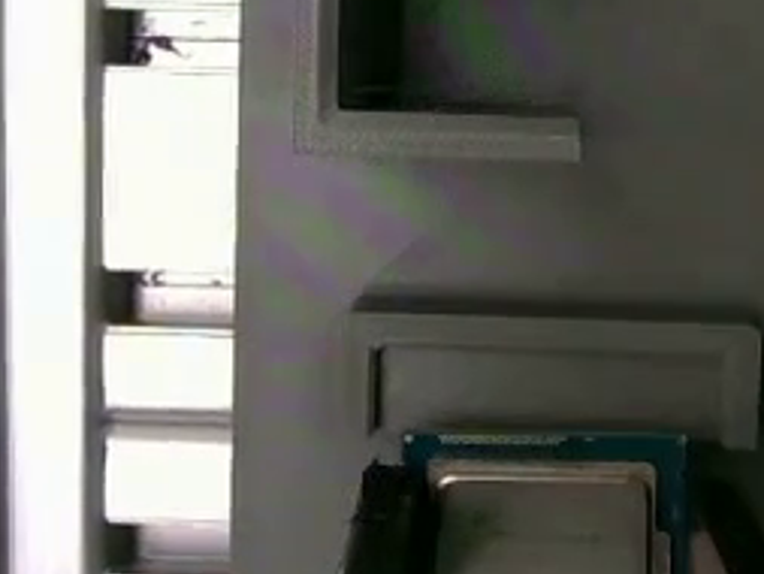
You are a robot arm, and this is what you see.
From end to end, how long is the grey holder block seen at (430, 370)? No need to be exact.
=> About 56 millimetres
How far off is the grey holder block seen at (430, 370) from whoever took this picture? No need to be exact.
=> About 166 millimetres
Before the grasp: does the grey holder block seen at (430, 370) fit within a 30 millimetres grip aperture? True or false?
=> True
